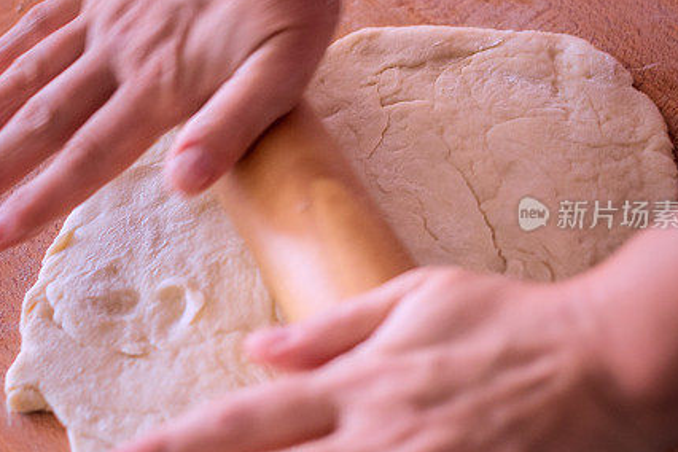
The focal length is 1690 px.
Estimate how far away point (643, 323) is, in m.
0.520
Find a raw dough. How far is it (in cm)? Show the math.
Pixel: (422, 171)
Endpoints: (7, 395), (627, 80)
Apparent span = sqrt((627 - 7)**2 + (395 - 80)**2) = 695 px
True span ~ 28.5 cm
Depth = focal length * true span / apparent span = 1690 * 28.5 / 695 = 69.3 cm
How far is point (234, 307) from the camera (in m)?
0.663
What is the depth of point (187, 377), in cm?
64.7
